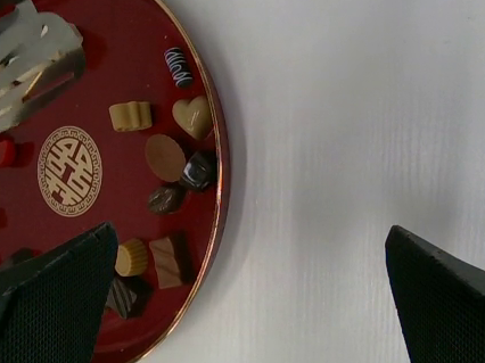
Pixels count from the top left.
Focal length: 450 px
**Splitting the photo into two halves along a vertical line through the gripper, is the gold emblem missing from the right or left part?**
Right.

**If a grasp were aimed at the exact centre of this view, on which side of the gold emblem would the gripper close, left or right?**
Right.

